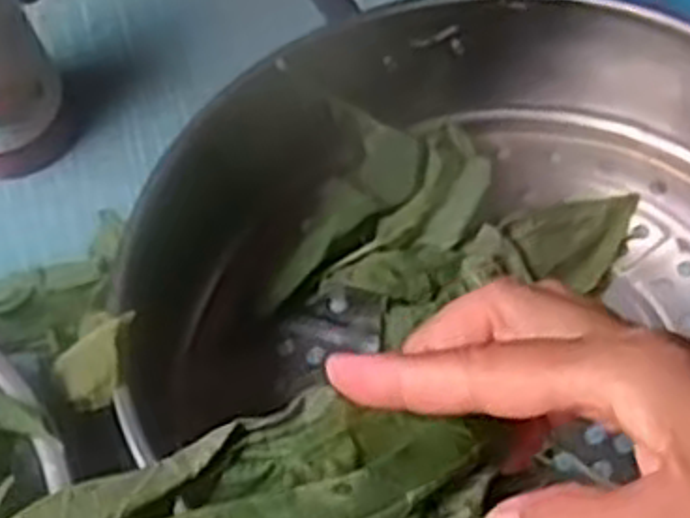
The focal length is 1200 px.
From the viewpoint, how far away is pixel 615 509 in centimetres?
29.9

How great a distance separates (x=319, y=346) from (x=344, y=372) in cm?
22.3

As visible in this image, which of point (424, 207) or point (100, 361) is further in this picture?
point (424, 207)

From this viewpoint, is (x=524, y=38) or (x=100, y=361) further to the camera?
(x=524, y=38)

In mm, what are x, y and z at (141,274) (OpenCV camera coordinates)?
(-85, 6, 509)

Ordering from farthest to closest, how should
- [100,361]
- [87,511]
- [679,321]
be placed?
[679,321] → [100,361] → [87,511]

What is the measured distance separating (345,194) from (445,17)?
0.10 meters

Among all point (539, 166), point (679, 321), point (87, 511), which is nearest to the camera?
point (87, 511)

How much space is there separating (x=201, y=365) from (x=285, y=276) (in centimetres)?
5.7

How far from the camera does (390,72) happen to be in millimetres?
588

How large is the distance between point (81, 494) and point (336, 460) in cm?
7.3

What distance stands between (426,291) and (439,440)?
0.714ft

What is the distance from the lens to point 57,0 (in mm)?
746

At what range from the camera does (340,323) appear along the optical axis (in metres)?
0.58

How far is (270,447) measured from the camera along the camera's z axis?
360mm

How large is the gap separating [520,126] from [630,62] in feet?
0.25

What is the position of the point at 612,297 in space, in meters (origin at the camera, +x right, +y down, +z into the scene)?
(0.128, 0.018, 0.569)

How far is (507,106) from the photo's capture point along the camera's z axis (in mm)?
640

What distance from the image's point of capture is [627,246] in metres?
0.58

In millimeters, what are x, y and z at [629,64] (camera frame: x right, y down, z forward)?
(140, -95, 579)

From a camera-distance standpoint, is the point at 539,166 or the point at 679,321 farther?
the point at 539,166

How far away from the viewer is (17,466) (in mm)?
466

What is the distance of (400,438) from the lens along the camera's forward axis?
34.8 cm
